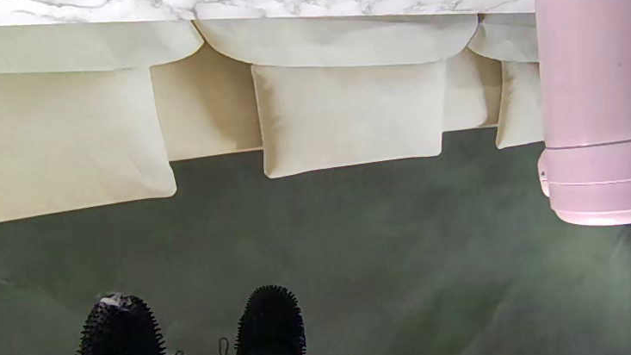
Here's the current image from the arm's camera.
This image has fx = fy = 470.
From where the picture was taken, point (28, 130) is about 52.4 cm away.
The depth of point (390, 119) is 73.8 cm.
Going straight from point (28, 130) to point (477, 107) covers 63.8 cm.
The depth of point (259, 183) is 65.7 cm.
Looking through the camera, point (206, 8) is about 44.4 cm away.
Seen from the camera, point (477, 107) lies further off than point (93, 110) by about 24.5 cm.
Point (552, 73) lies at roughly 25.5 cm from the camera.
